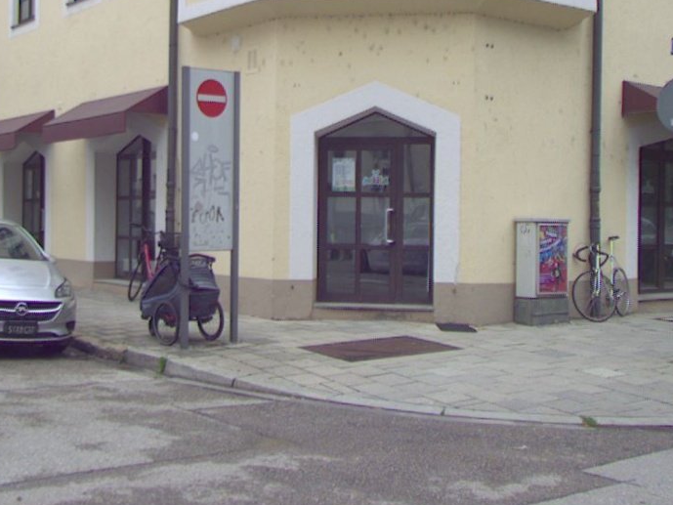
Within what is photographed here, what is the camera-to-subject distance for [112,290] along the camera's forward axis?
52.7ft

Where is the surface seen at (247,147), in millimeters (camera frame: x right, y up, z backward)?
(-1231, 1386, -13167)

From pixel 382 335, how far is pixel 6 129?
9.91 meters

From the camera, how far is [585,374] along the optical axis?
9.66 m

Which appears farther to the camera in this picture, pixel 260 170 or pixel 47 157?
pixel 47 157

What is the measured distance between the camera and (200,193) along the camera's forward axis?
1030cm

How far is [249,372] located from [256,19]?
5689 mm

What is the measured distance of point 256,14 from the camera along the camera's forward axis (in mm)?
12820

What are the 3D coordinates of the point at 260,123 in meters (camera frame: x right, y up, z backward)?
(-1.04, 1.67, -12.93)

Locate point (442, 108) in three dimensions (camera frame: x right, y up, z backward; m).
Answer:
(1.32, 1.76, -12.51)

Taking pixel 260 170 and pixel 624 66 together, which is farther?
pixel 624 66

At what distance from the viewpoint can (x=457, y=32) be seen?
1242 cm

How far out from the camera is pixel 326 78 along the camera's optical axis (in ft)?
41.3

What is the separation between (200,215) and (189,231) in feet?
0.72

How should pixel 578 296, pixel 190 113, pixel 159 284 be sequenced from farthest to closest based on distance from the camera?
pixel 578 296, pixel 159 284, pixel 190 113

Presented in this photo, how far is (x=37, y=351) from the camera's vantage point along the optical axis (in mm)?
10434

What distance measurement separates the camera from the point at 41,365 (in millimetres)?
9361

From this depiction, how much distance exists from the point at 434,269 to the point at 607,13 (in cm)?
440

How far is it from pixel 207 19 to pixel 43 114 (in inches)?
223

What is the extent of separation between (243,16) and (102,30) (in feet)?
14.4

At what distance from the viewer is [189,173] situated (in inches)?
403

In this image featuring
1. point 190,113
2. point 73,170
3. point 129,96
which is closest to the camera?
point 190,113

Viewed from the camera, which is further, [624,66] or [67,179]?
[67,179]
